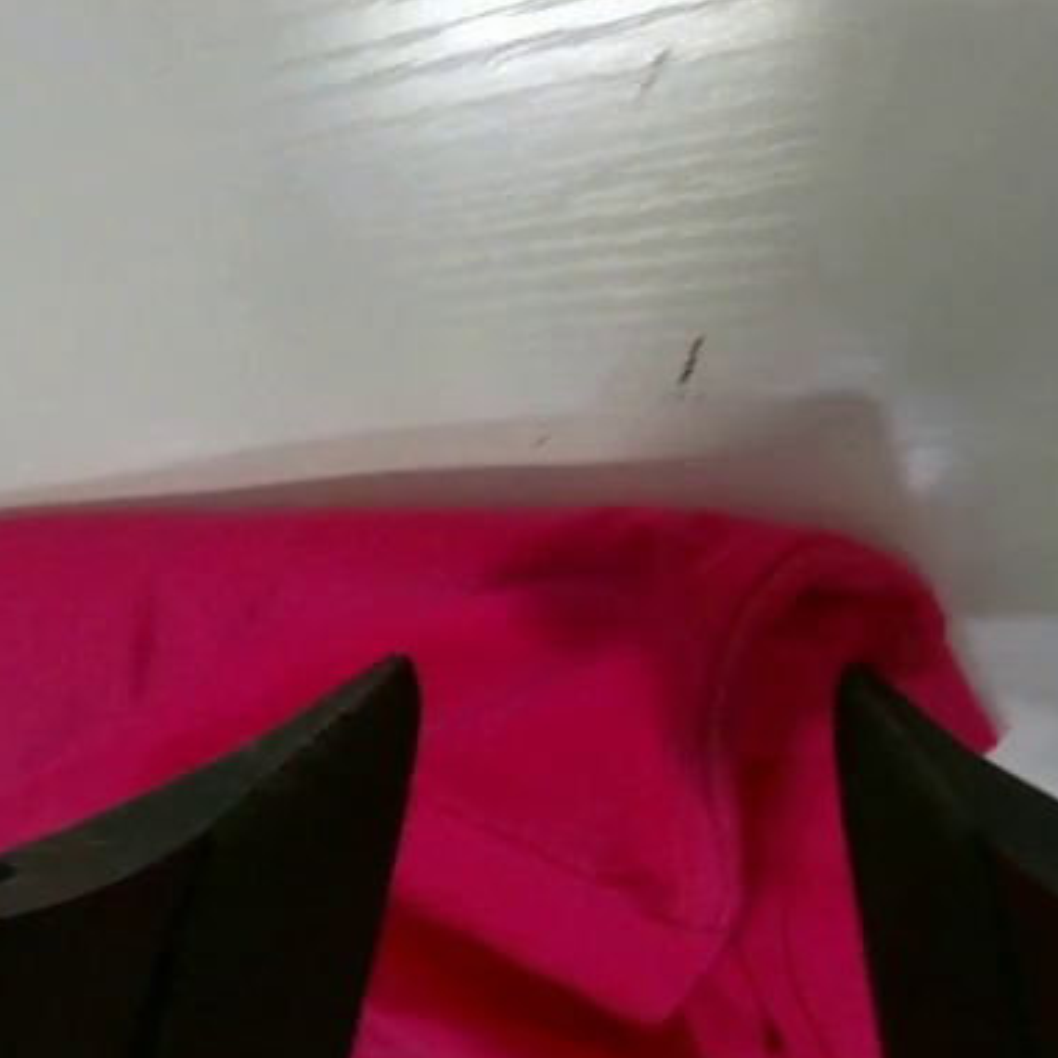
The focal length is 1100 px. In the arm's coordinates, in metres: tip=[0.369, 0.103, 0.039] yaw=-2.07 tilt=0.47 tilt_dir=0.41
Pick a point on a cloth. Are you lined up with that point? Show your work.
Cloth: pixel (619, 1023)
Going straight down, the gripper lands at: (666, 617)
Gap right in the image ≈ -0.008 m
Gap up in the image ≈ -0.101 m
Image right, in the arm's axes = (cos(yaw), sin(yaw)) = (cos(-2.07), sin(-2.07)) = (-0.479, -0.878)
Image up, in the arm's axes = (-sin(yaw), cos(yaw)) = (0.878, -0.479)
Move = gap right × image right + gap up × image up = -0.008 × (-0.479, -0.878) + (-0.101) × (0.878, -0.479) = (-0.085, 0.055) m
New position = tip + move = (0.369, 0.103) + (-0.085, 0.055) = (0.284, 0.158) m
Length of the move = √((-0.085)² + 0.055²) = 0.101 m
Lined up (within 0.02 m)? 0.101 ≥ 0.02, so no
